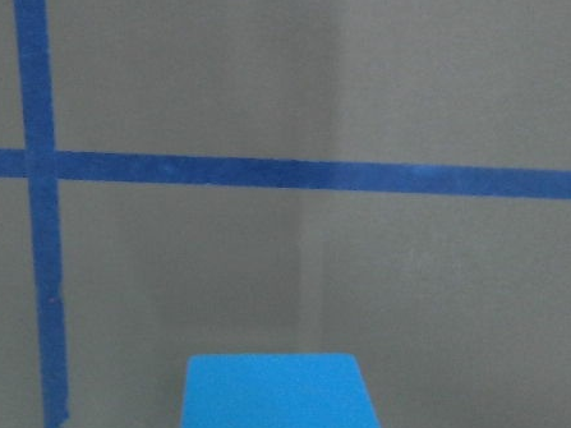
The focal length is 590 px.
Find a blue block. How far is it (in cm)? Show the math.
Position in the image: (262, 415)
Opposite edges: (183, 415), (374, 415)
Span in the image = 374 - 183 = 191 px
True span ~ 4.7 cm
Distance = focal length * true span / span in the image = 590 * 4.7 / 191 = 14.5 cm
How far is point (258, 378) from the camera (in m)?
0.158
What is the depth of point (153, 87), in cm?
18.9
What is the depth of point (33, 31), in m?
0.186
